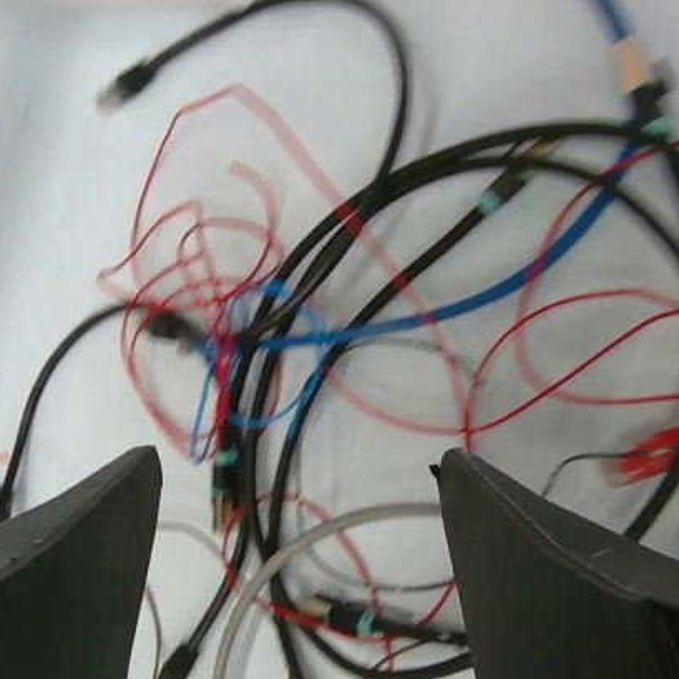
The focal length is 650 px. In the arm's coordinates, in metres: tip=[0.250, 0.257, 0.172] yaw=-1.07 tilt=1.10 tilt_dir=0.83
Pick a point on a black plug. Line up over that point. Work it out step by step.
Black plug: pixel (180, 666)
Going straight down, the gripper lands at: (492, 461)
Error right in the picture: about -0.172 m
Error up in the picture: about -0.110 m
Picture right, in the arm's axes = (cos(yaw), sin(yaw)) = (cos(-1.07), sin(-1.07)) = (0.480, -0.877)
Picture up, in the arm's axes = (-sin(yaw), cos(yaw)) = (0.877, 0.480)
Move = error right * picture right + error up * picture up = -0.172 * (0.480, -0.877) + (-0.110) * (0.877, 0.480) = (-0.179, 0.098) m
Target = tip + move = (0.250, 0.257) + (-0.179, 0.098) = (0.071, 0.355) m
Distance to move = sqrt((-0.179)^2 + 0.098^2) = 0.204 m
Lined up before moving (within 0.02 m)? 0.204 >= 0.02, so no
